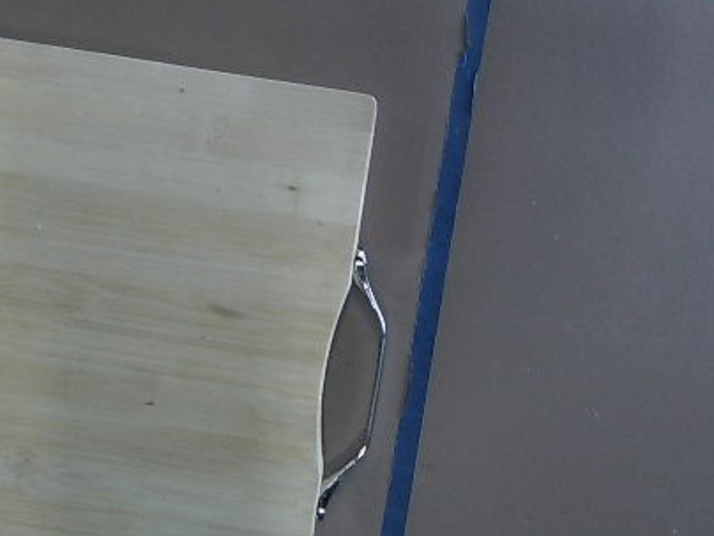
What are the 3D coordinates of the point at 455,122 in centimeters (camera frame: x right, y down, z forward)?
(4.3, -6.4, 35.7)

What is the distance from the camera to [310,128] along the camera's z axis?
0.349 m

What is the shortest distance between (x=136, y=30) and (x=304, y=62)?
0.075m

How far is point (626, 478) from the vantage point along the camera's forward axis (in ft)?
1.213

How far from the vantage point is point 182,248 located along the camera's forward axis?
354mm

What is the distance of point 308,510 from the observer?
14.40 inches

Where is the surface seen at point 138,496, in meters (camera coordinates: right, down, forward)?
(-0.094, 0.098, 0.365)

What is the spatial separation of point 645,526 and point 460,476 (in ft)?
0.283

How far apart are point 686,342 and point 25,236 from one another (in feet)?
0.960

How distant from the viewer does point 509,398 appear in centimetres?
36.8

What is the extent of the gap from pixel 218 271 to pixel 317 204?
51 mm

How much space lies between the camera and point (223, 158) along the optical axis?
35.0 centimetres

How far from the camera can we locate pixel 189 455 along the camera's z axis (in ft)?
1.191

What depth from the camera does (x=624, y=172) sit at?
0.357 m

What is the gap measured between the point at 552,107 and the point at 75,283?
0.221 meters

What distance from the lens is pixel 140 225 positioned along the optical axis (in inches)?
13.91

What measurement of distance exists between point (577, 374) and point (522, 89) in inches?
5.09

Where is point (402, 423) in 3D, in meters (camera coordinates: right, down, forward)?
(0.020, 0.069, 0.369)
